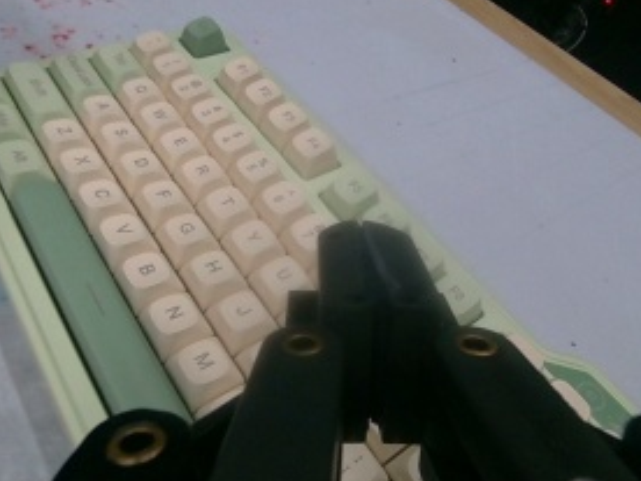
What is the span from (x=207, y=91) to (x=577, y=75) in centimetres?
34.5

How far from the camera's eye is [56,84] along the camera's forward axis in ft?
0.73

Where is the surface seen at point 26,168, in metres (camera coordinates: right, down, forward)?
(-0.106, -0.026, 0.182)

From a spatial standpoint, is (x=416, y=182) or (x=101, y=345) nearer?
(x=101, y=345)

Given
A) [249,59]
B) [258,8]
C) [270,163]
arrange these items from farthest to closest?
[258,8] → [249,59] → [270,163]

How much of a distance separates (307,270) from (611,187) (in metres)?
0.23

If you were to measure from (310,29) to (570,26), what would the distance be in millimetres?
1661

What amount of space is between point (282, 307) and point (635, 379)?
0.528 feet

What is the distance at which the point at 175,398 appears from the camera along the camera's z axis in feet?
0.47

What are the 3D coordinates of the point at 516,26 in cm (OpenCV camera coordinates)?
(18.4, -20.0, 47.5)

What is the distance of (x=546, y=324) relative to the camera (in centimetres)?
22.6

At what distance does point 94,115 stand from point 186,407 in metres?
0.13

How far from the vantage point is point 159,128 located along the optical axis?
0.688ft

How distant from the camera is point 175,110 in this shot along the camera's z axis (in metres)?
0.22

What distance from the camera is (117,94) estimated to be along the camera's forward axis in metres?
0.22

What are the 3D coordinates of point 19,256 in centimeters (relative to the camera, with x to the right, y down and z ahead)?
(-10.0, 0.5, 16.7)

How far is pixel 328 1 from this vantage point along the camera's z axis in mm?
389

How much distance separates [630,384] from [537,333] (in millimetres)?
43

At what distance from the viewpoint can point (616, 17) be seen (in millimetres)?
1614

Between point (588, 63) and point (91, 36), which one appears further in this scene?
point (588, 63)

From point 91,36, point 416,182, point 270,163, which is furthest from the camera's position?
point 91,36

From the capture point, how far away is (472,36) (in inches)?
15.91
